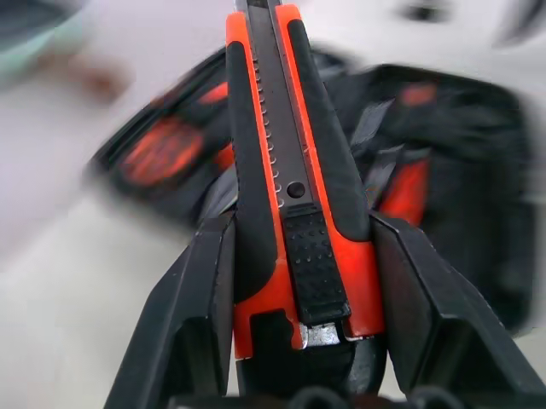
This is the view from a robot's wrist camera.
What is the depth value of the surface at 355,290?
8.2 centimetres
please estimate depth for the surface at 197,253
7.3 centimetres
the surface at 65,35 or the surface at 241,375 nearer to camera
the surface at 241,375
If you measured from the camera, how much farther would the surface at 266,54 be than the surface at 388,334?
5.1 centimetres
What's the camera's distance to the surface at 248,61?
12.7 centimetres
